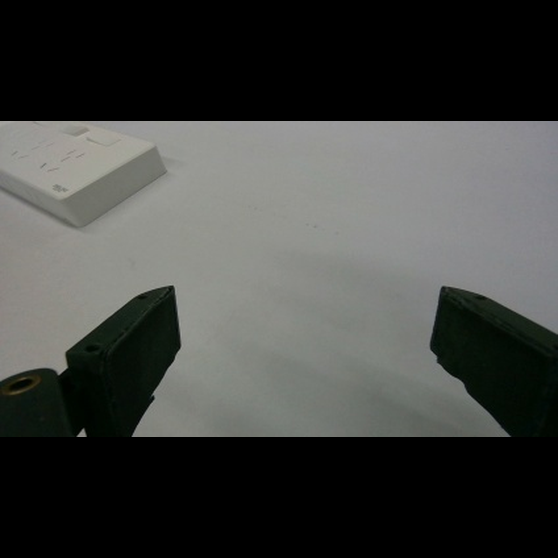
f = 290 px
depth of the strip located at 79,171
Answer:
About 0.207 m from the camera.
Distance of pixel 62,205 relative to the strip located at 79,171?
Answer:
roughly 0.033 m
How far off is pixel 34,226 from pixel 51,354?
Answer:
Around 0.123 m, point to point.
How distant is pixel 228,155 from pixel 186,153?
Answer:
About 0.042 m.
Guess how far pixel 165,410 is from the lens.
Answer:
It's roughly 0.119 m from the lens.
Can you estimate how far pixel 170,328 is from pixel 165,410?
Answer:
0.053 m
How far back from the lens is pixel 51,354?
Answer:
Its depth is about 0.140 m.
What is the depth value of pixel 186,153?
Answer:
The camera is 0.268 m from pixel 186,153.
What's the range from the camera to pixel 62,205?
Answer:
Around 0.191 m.
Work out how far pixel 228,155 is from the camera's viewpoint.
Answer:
Depth: 0.260 m.
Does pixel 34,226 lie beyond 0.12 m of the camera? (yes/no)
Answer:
yes
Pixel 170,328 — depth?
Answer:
Looks like 0.087 m.
